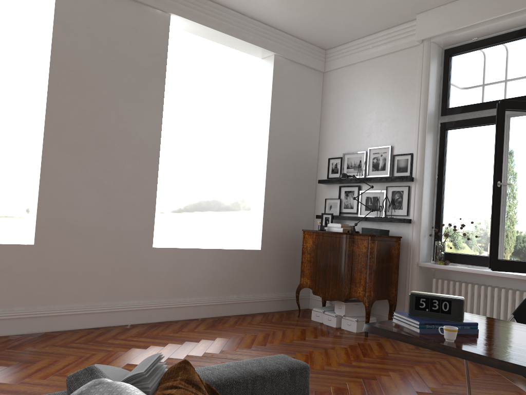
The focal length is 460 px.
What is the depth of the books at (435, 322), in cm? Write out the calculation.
Edges: (393, 318), (477, 328)
Real size ≈ 45.0 cm
Size in pixels = √((477 - 393)² + (328 - 318)²) = 85 px
Distance from the camera = focal length · real size / size in pixels = 460 · 45.0 / 85 = 243.5 cm
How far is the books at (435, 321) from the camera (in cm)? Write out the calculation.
Edges: (393, 316), (477, 326)
Real size ≈ 45.3 cm
Size in pixels = √((477 - 393)² + (326 - 316)²) = 85 px
Distance from the camera = focal length · real size / size in pixels = 460 · 45.3 / 85 = 245.2 cm
